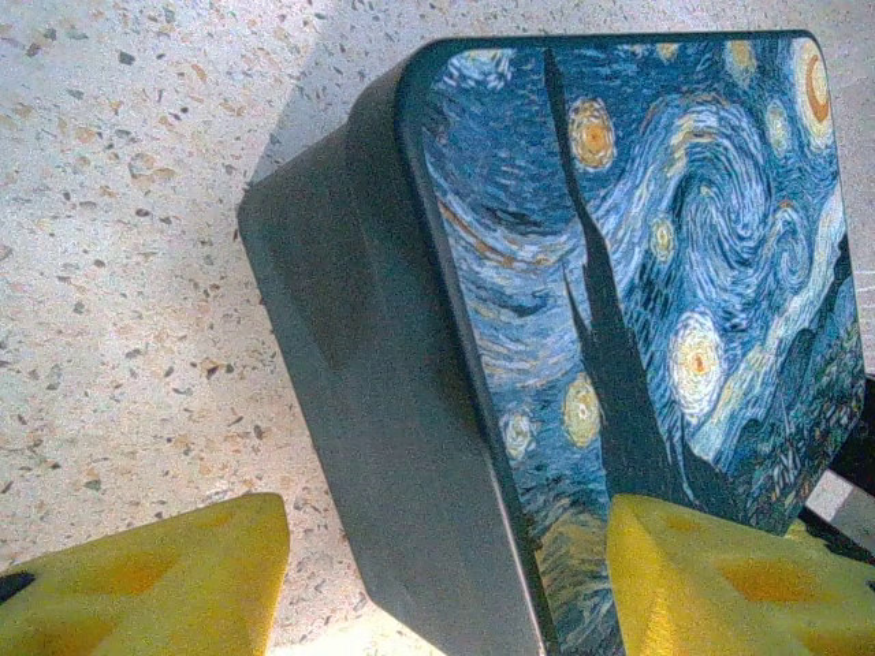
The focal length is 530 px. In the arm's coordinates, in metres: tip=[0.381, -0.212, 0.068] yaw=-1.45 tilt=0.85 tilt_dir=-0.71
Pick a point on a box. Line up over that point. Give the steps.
Box: at (643, 274)
Spot straight below the gripper: (444, 522)
Offset right in the picture ≈ 0.033 m
Offset up in the picture ≈ 0.044 m
Picture right, in the arm's axes = (cos(yaw), sin(yaw)) = (cos(-1.45), sin(-1.45)) = (0.121, -0.993)
Picture up, in the arm's axes = (-sin(yaw), cos(yaw)) = (0.993, 0.121)
Move = offset right × picture right + offset up × picture up = 0.033 × (0.121, -0.993) + 0.044 × (0.993, 0.121) = (0.048, -0.027) m
Target = tip + move = (0.381, -0.212) + (0.048, -0.027) = (0.429, -0.239) m
Distance to move = √(0.048² + (-0.027)²) = 0.055 m
Lined up already (within 0.02 m)? 0.055 ≥ 0.02, so no
